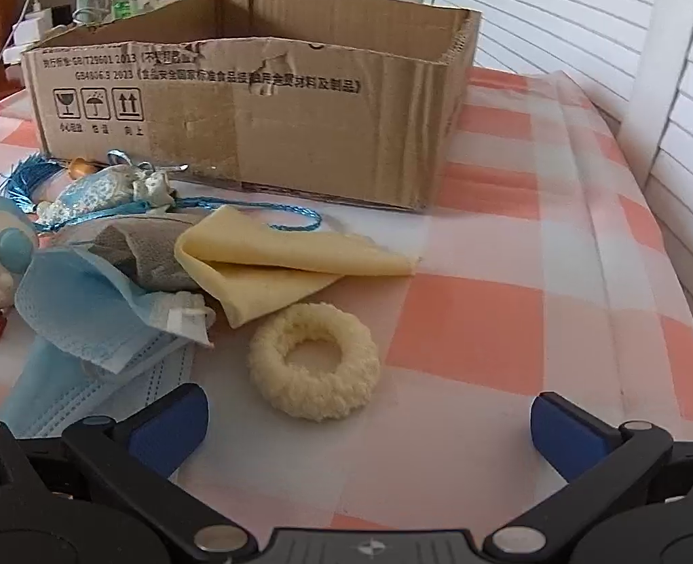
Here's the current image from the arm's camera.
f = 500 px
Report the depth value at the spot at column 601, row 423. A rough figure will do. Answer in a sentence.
The distance from the camera to the spot at column 601, row 423 is 99 mm.
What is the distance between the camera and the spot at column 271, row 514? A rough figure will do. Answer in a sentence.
The spot at column 271, row 514 lies at roughly 126 mm from the camera.
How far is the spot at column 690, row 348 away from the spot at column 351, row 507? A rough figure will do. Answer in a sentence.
The estimated distance from the spot at column 351, row 507 to the spot at column 690, row 348 is 153 mm.
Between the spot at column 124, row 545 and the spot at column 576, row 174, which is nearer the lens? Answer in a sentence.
From the camera's viewpoint, the closer of the spot at column 576, row 174 and the spot at column 124, row 545 is the spot at column 124, row 545.
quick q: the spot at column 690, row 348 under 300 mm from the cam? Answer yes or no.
yes
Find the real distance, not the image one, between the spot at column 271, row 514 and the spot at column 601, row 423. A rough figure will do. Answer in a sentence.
The distance from the spot at column 271, row 514 to the spot at column 601, row 423 is 87 mm.
